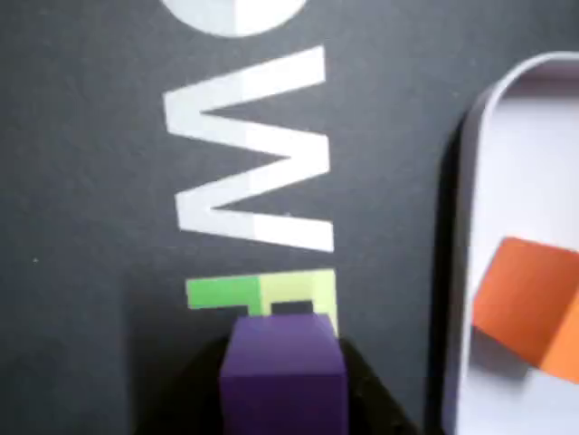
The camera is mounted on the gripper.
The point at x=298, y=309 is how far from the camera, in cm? About 8.8 centimetres
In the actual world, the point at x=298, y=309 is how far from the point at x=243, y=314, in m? About 0.015 metres
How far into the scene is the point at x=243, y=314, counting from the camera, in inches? About 3.5 inches
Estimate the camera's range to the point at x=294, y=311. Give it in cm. About 8.8 centimetres
